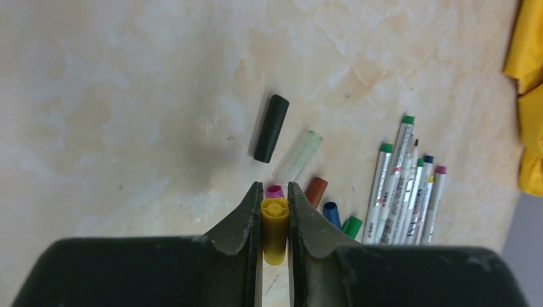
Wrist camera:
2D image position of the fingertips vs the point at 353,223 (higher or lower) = higher
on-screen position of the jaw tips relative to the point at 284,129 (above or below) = below
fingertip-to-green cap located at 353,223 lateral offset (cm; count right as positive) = +6.8
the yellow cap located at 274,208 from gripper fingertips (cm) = 3.7
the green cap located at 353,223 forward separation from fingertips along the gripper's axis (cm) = 2.8
